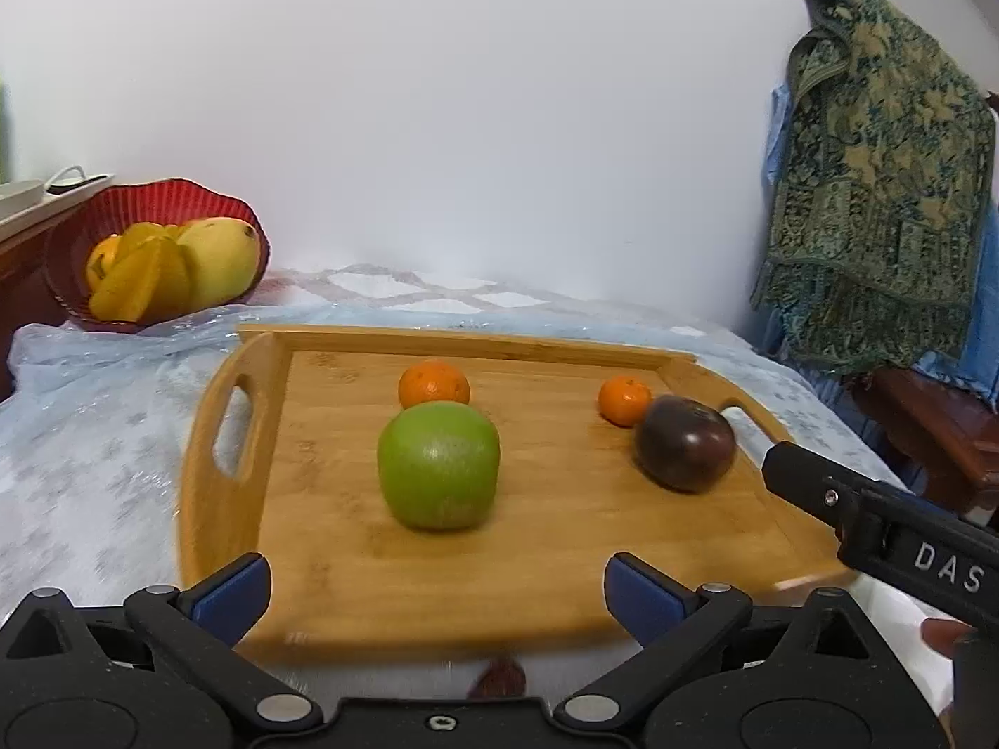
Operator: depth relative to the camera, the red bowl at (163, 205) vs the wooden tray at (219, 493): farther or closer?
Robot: Farther.
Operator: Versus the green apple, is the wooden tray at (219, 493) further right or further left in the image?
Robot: Left.
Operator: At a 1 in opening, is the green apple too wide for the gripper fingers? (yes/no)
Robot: Yes.
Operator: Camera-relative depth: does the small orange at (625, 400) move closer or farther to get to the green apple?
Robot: Closer.
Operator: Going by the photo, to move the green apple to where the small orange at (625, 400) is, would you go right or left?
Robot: Right.
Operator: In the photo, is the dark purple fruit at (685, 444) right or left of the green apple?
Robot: Right.
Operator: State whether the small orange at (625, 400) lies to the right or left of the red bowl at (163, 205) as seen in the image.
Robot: Right.
